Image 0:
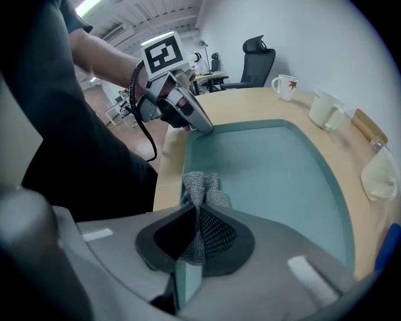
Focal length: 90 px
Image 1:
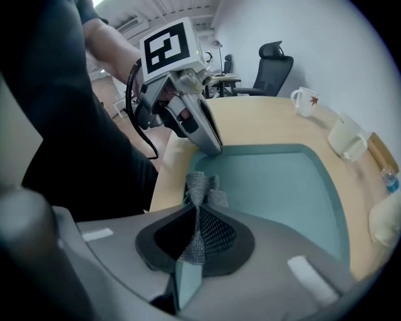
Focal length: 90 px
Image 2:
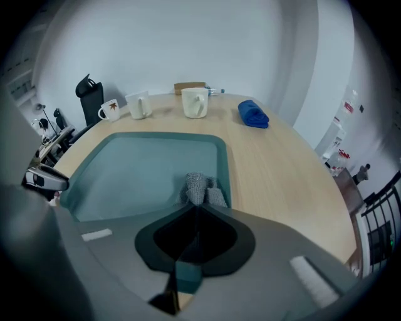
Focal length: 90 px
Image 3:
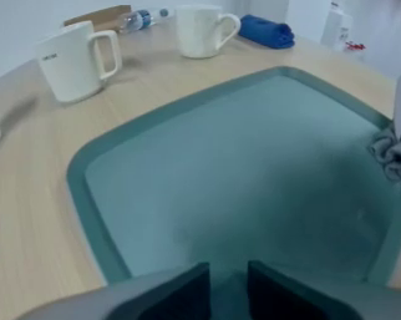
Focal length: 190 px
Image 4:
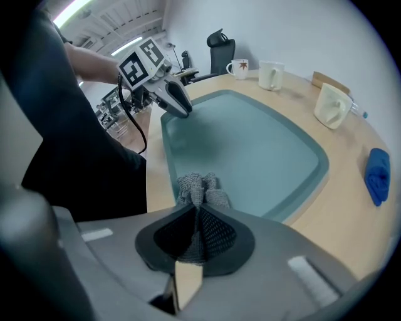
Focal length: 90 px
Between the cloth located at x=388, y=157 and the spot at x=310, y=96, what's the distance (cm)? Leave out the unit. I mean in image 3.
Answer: 13.6
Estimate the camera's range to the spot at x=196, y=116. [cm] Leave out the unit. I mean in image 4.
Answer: 23.7
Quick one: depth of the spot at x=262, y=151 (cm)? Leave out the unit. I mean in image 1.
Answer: 15.2
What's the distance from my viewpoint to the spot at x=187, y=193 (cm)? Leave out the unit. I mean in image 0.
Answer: 12.0
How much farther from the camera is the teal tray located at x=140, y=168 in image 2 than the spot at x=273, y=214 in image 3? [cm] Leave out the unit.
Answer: 3.7
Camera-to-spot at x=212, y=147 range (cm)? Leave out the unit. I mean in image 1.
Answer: 13.3
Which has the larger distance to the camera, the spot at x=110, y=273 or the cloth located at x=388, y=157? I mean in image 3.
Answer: cloth located at x=388, y=157
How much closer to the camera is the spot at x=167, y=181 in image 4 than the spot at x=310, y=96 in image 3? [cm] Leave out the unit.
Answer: 8.8
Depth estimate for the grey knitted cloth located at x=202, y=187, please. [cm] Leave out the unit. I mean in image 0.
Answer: 12.1
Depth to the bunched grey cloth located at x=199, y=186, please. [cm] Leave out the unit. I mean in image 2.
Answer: 11.5
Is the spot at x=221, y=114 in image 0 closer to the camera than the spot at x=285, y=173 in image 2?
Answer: Nope
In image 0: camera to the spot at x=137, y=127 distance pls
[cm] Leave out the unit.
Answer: 239.5
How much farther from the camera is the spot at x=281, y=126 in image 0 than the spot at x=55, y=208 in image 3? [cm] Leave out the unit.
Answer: 4.2
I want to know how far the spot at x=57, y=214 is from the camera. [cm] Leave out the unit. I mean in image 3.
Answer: 12.8
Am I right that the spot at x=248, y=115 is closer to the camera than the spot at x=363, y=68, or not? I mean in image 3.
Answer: Yep
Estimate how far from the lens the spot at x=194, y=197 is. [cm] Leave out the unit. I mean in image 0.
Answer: 11.3
